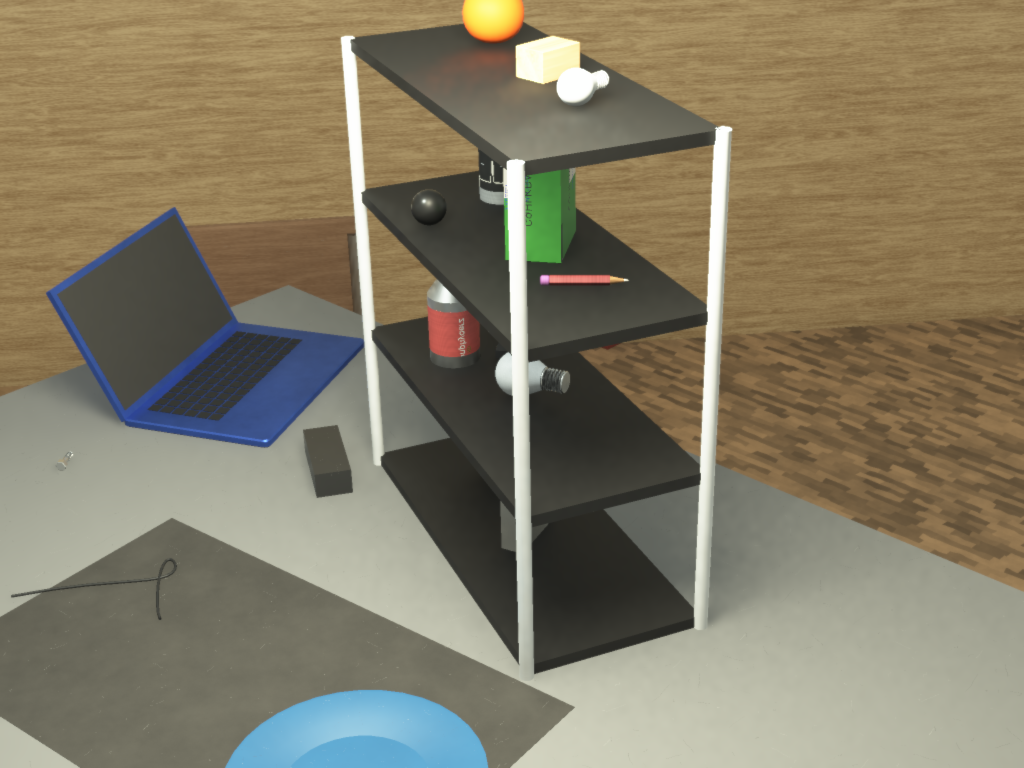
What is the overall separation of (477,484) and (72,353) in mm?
2539

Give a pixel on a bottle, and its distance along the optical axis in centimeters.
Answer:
(451,330), 169.7 centimeters

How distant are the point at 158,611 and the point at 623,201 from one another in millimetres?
2638

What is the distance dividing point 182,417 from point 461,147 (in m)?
2.061

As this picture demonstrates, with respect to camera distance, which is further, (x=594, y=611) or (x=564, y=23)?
(x=564, y=23)

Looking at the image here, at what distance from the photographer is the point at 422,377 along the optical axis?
1.701 m

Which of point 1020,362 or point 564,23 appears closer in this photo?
point 564,23

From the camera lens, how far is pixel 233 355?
2178 mm

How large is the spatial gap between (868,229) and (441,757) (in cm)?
309.1

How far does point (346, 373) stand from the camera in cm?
214.5

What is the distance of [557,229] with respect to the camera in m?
1.510

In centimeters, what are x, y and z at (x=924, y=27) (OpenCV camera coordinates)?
(110.7, -95.7, 392.6)

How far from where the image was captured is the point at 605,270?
4.950 ft

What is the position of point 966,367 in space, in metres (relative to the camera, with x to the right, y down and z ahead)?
(1.265, -0.046, 4.071)

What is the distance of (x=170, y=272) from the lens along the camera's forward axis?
7.134 feet

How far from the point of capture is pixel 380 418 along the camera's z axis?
1879 mm

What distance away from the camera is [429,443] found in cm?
192.9

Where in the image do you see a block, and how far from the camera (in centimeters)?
(327, 461), 185.3 centimeters

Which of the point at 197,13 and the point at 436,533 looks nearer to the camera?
the point at 436,533
